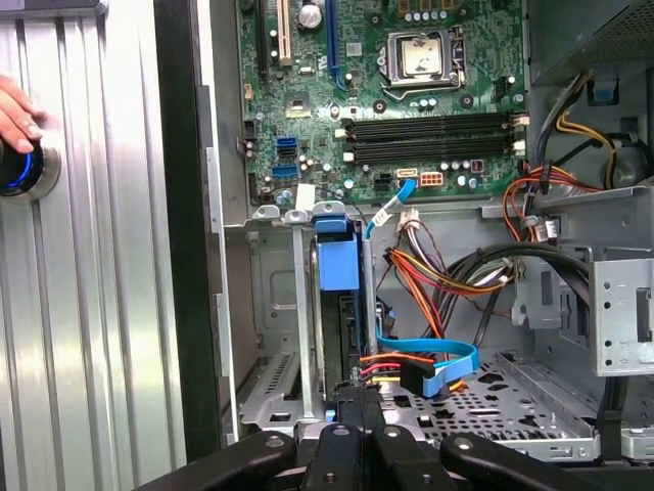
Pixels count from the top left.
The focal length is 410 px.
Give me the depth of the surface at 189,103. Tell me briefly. 206 mm from the camera.
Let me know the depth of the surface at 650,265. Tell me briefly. Roughly 209 mm.
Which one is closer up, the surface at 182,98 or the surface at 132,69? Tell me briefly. That's the surface at 182,98.
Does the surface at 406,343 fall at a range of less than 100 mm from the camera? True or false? false
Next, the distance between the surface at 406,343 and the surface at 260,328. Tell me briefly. Estimated: 162 mm.
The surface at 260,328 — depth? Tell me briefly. I'd estimate 383 mm.
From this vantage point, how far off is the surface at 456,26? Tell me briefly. About 349 mm from the camera.
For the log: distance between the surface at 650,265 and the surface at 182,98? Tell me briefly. I get 258 mm.
